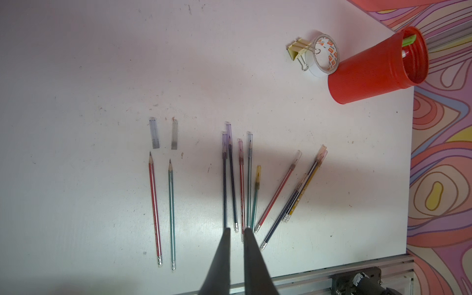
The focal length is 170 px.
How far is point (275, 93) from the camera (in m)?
0.383
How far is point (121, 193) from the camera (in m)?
0.270
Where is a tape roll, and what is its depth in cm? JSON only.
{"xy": [323, 62], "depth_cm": 43.9}
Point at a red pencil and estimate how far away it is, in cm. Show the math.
Location: (151, 163)
Opposite edges: (150, 151), (160, 266)
Size in pixels = sqrt((160 - 150)^2 + (266 - 151)^2) = 115 px
True size: about 18.8 cm
Depth = focal length * true size / size in pixels = 170 * 18.8 / 115 = 27.8 cm
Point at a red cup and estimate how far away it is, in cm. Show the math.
Location: (374, 73)
Opposite edges: (368, 48), (390, 91)
Size in pixels = sqrt((390 - 368)^2 + (91 - 48)^2) = 48 px
True size: about 9.9 cm
Depth = focal length * true size / size in pixels = 170 * 9.9 / 48 = 35.1 cm
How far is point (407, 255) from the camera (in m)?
0.580
